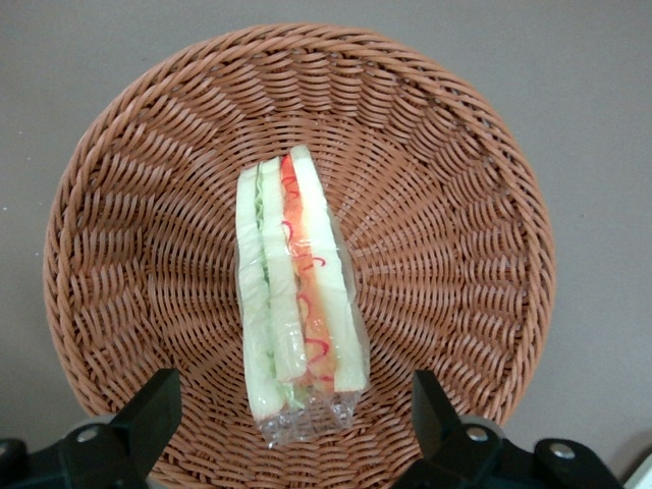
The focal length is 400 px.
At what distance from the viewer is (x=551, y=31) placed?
26.6 centimetres

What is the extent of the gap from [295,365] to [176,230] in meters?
0.148

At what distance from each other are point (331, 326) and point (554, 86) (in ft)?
0.774

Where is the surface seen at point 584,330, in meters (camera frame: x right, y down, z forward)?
(0.191, 0.060, 0.294)

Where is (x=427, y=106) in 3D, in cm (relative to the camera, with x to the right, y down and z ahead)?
(5.6, -8.2, 22.4)

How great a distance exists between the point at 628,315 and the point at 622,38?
19.6 cm

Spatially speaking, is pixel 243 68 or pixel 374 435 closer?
pixel 243 68

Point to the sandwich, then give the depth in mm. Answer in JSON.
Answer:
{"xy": [294, 290], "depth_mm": 177}

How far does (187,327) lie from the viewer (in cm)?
27.0

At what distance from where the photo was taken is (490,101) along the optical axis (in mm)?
270

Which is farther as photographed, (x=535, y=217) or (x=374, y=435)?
(x=374, y=435)

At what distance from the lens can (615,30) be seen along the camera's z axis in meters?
0.268

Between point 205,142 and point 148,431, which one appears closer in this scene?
point 148,431

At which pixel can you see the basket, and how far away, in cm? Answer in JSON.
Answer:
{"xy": [132, 246], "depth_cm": 25.8}

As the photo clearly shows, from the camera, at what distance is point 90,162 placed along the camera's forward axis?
0.214m

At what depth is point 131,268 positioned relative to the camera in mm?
262

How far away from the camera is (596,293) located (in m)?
0.290

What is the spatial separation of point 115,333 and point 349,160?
0.613 ft

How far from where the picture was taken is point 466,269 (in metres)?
0.268
